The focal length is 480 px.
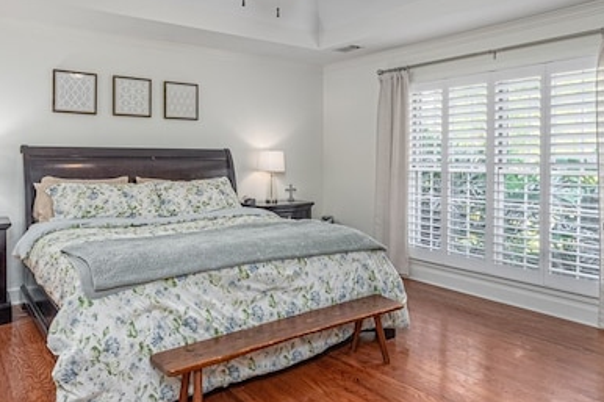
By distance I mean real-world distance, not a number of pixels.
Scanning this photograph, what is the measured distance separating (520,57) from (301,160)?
2686 millimetres

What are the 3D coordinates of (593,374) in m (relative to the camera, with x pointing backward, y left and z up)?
(-3.15, -1.71, -1.02)

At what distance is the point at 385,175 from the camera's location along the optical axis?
209 inches

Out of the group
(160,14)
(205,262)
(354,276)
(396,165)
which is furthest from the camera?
(396,165)

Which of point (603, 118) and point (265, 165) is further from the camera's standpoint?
point (265, 165)

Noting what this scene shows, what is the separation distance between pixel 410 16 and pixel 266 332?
3.08 meters

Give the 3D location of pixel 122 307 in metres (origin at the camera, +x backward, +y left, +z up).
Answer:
(-2.34, 0.88, -0.52)

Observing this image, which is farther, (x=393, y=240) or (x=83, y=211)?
(x=393, y=240)

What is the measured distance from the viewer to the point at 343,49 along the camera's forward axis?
5.18 m

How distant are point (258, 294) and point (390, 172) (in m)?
2.83

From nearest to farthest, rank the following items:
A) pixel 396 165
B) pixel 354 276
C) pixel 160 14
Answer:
pixel 354 276
pixel 160 14
pixel 396 165

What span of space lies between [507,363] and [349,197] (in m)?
2.97

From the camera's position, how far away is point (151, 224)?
3796mm

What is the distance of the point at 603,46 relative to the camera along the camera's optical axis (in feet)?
12.4

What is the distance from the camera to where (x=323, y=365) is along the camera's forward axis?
3.12 meters

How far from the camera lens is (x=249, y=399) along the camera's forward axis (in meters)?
2.66

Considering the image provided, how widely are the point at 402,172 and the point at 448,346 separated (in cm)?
209

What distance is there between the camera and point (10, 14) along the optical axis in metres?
3.71

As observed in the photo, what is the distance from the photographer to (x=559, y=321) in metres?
4.13

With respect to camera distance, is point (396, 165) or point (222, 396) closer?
point (222, 396)

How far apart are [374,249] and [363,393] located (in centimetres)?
102

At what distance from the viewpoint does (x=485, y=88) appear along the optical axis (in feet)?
15.0

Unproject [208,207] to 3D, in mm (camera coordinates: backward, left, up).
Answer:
(-4398, 862, -51)
